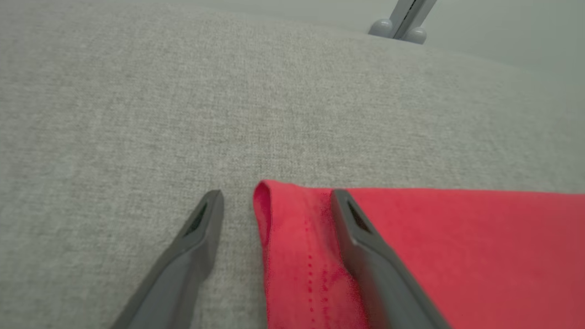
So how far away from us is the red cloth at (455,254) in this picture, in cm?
I'd say 9.9 cm.
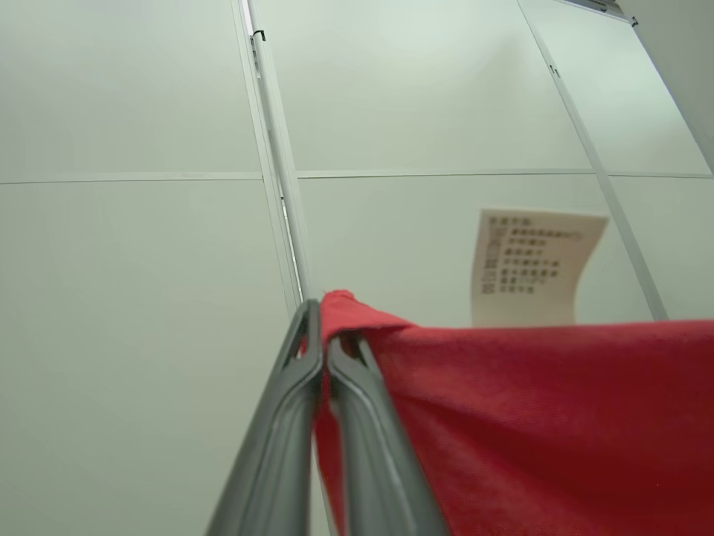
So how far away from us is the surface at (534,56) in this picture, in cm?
I'd say 130.8 cm.
